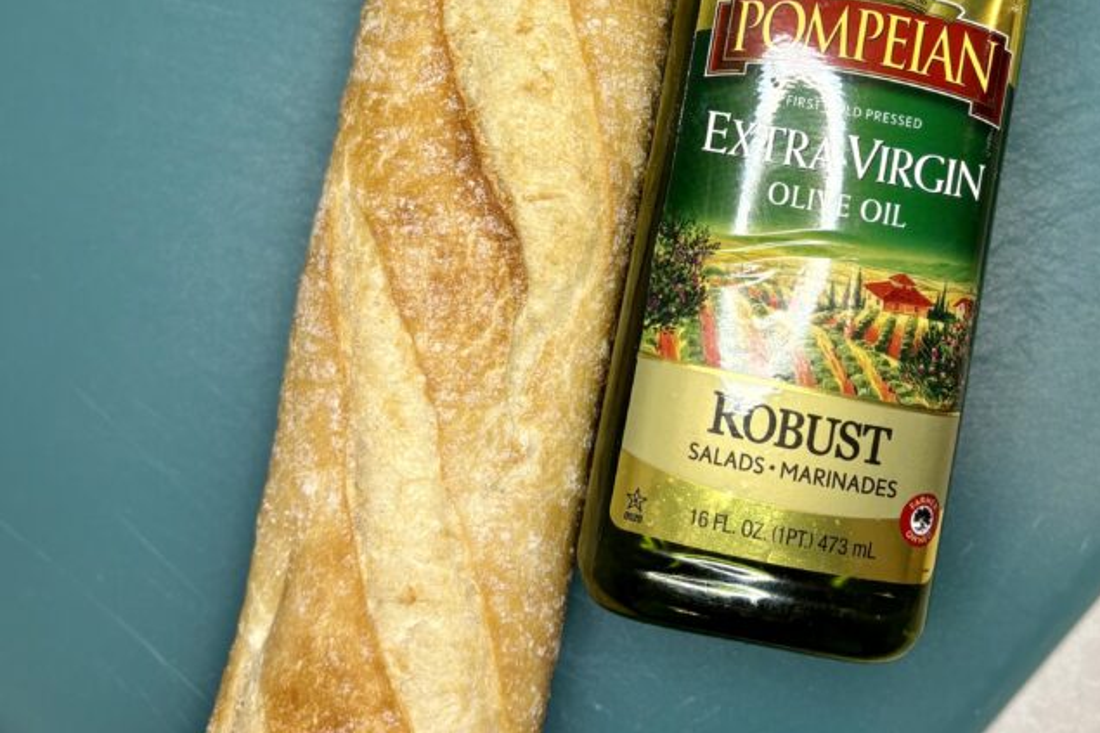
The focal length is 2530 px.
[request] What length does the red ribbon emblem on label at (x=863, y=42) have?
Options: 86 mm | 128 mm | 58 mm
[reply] 58 mm
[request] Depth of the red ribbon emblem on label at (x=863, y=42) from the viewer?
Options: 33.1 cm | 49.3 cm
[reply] 49.3 cm
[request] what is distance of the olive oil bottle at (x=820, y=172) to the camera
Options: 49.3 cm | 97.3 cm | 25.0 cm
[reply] 49.3 cm
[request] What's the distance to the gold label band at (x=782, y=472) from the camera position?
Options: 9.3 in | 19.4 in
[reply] 19.4 in
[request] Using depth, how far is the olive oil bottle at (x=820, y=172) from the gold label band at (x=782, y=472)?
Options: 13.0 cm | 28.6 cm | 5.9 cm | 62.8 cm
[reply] 5.9 cm
